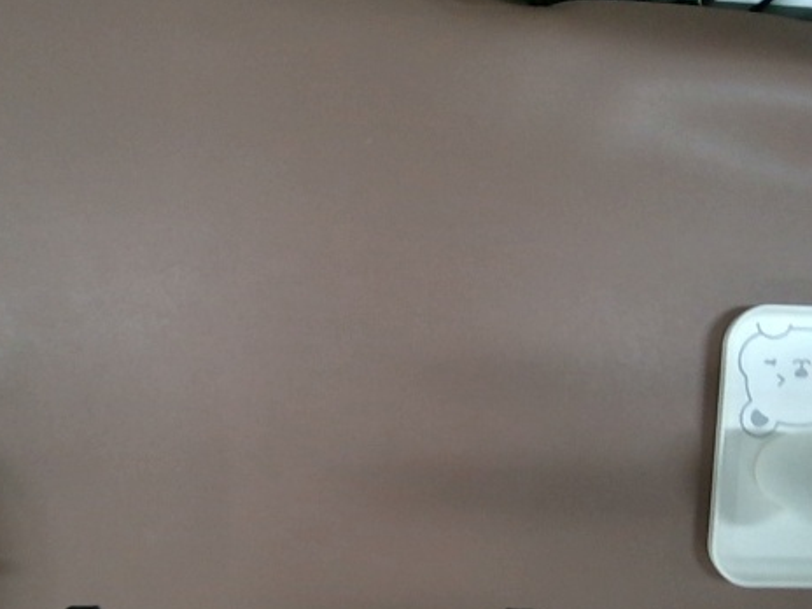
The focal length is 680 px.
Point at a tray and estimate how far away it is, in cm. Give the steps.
Pixel: (811, 566)
Endpoints: (803, 307), (803, 587)
Size in pixels = 587 - 307 = 280 px
Physical size ≈ 22.4 cm
Depth = focal length × physical size / size in pixels = 680 × 22.4 / 280 = 54.4 cm
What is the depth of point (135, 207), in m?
0.510
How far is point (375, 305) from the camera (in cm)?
52.0
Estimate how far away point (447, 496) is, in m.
0.531
